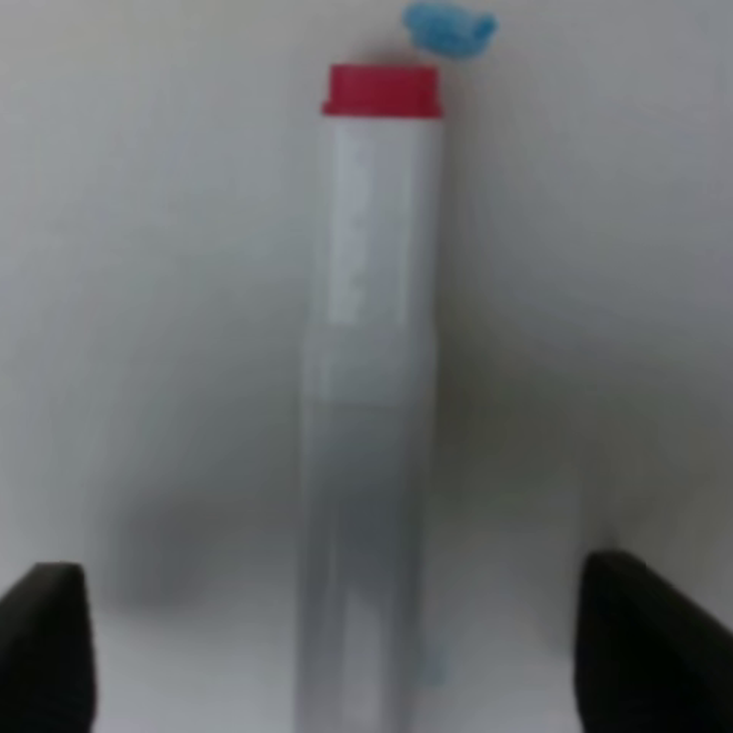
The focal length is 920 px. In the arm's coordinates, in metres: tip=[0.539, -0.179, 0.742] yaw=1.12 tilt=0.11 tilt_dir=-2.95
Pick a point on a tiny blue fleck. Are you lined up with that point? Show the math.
Tiny blue fleck: pixel (449, 25)
Where the gripper would land: (340, 583)
Offset right in the image ≈ 0.012 m
Offset up in the image ≈ 0.071 m
Image right, in the arm's axes = (cos(yaw), sin(yaw)) = (cos(1.12), sin(1.12)) = (0.436, 0.900)
Image up, in the arm's axes = (-sin(yaw), cos(yaw)) = (-0.900, 0.436)
Move = offset right * image right + offset up * image up = 0.012 * (0.436, 0.900) + 0.071 * (-0.900, 0.436) = (-0.059, 0.042) m
New position = tip + move = (0.539, -0.179) + (-0.059, 0.042) = (0.480, -0.137) m
Length of the move = sqrt((-0.059)^2 + 0.042^2) = 0.072 m
Lined up (within 0.02 m)? 0.072 >= 0.02, so no
